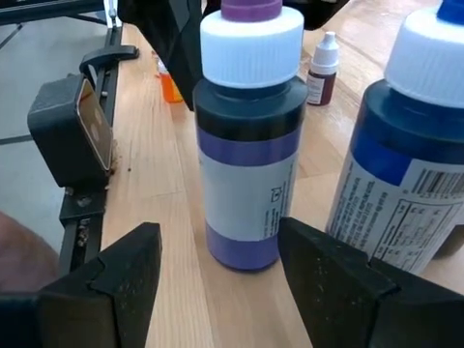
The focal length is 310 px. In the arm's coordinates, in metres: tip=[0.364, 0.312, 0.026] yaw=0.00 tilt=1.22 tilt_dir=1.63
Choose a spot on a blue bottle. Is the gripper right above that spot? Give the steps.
Blue bottle: at (421, 145)
Where the gripper would land: (227, 276)
Offset right in the image ≈ 0.050 m
Offset up in the image ≈ -0.010 m, ignoring height (the point only appears above the landing spot because of the viewpoint)
Image right, in the arm's axes = (cos(yaw), sin(yaw)) = (cos(0.00), sin(0.00)) = (1.000, 0.000)
Image up, in the arm's axes = (-sin(yaw), cos(yaw)) = (0.000, 1.000)
Move = offset right × image right + offset up × image up = 0.050 × (1.000, 0.000) + (-0.010) × (0.000, 1.000) = (0.050, -0.010) m
New position = tip + move = (0.364, 0.312) + (0.050, -0.010) = (0.414, 0.302) m
Length of the move = √(0.050² + (-0.010)²) = 0.051 m
Lined up (within 0.02 m)? 0.051 ≥ 0.02, so no
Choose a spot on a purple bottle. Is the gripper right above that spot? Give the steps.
Purple bottle: at (248, 135)
Where the gripper would land: (227, 276)
Offset right in the image ≈ 0.011 m
Offset up in the image ≈ 0.003 m
Image right, in the arm's axes = (cos(yaw), sin(yaw)) = (cos(0.00), sin(0.00)) = (1.000, 0.000)
Image up, in the arm's axes = (-sin(yaw), cos(yaw)) = (0.000, 1.000)
Move = offset right × image right + offset up × image up = 0.011 × (1.000, 0.000) + 0.003 × (0.000, 1.000) = (0.011, 0.003) m
New position = tip + move = (0.364, 0.312) + (0.011, 0.003) = (0.375, 0.315) m
Length of the move = √(0.011² + 0.003²) = 0.011 m
Lined up (within 0.02 m)? 0.011 < 0.02, so yes
